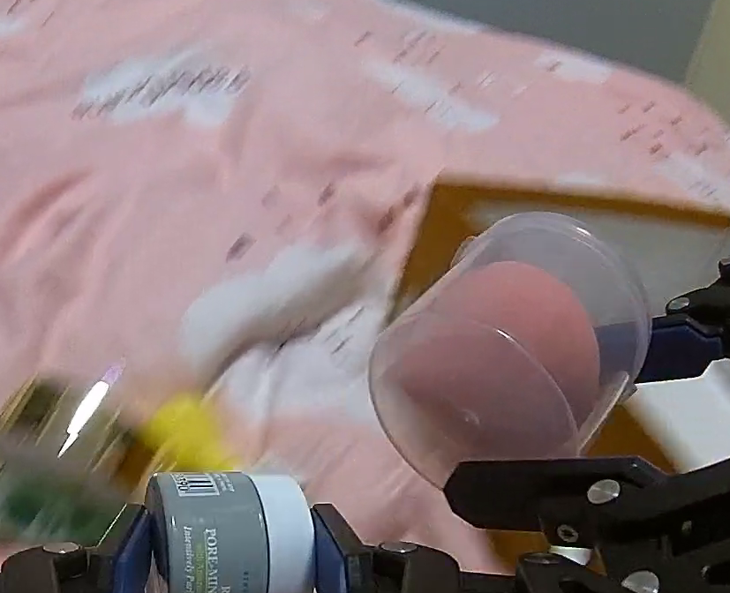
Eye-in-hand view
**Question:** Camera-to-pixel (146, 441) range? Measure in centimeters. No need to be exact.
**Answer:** 23

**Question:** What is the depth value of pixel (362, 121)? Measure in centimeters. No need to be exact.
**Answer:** 64

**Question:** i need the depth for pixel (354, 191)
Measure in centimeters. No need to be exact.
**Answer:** 56

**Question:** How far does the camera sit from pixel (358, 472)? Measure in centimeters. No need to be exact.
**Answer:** 30

